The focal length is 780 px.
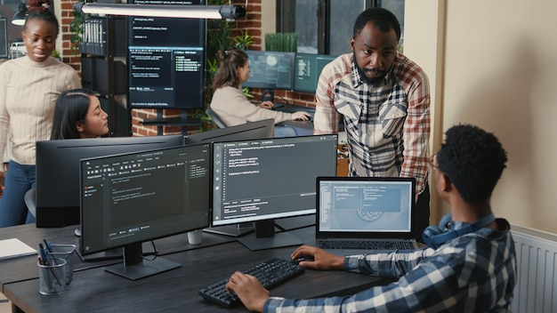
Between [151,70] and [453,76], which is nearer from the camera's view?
[453,76]

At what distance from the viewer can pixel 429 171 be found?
3.75m

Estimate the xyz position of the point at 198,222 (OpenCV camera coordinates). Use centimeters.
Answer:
(-29, 24, 289)

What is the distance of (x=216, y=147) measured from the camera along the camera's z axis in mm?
2902

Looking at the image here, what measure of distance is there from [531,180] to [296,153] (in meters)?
1.14

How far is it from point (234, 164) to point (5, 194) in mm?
1637

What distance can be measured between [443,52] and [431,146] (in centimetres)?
46

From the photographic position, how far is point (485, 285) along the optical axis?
1965mm

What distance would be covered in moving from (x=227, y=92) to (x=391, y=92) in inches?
87.9

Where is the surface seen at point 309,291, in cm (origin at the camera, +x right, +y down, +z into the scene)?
(10, 44, 256)

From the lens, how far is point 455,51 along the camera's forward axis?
3.72m

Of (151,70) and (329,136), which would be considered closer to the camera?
(329,136)

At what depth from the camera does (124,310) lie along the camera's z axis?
7.75ft

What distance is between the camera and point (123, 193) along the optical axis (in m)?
2.64

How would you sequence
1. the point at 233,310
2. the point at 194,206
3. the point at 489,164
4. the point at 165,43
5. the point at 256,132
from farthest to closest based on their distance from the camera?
the point at 165,43 → the point at 256,132 → the point at 194,206 → the point at 233,310 → the point at 489,164

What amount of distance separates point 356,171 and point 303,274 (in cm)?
97

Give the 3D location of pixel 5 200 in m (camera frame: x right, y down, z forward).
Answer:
(-1.39, 0.22, 3.99)

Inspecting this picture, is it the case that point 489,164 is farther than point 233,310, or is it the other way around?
point 233,310

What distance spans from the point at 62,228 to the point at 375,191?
1.29 metres

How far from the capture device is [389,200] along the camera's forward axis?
297cm

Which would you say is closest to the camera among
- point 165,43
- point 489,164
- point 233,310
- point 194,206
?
point 489,164

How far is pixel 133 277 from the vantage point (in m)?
2.63

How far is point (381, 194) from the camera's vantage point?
2969mm
